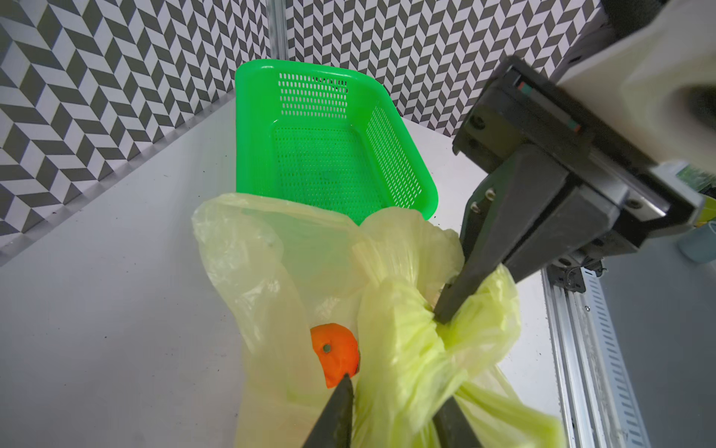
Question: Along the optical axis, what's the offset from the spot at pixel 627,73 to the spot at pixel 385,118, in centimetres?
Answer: 39.2 centimeters.

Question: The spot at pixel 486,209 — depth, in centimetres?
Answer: 11.9 centimeters.

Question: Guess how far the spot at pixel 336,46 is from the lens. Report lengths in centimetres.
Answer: 61.9 centimeters.

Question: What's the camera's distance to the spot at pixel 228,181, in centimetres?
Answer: 41.2 centimeters.

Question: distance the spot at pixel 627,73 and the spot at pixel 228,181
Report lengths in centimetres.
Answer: 46.7 centimeters.

